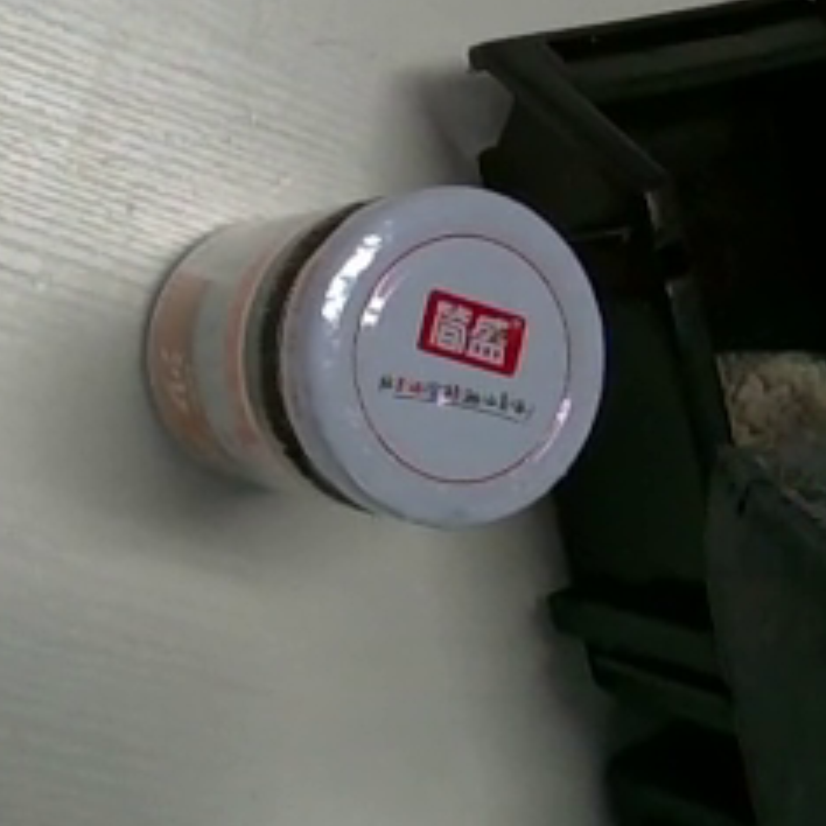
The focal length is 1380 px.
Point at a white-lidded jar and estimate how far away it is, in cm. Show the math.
Pixel: (390, 355)
Opposite edges: (348, 208), (407, 521)
Apparent span = √((407 − 348)² + (521 − 208)²) = 319 px
Physical span ≈ 5.5 cm
Depth = focal length × physical span ÷ apparent span = 1380 × 5.5 ÷ 319 = 23.8 cm
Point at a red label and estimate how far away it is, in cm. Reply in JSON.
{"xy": [470, 334], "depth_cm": 24.4}
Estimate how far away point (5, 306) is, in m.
0.301
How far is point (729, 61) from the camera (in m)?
0.336
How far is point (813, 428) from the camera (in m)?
0.322
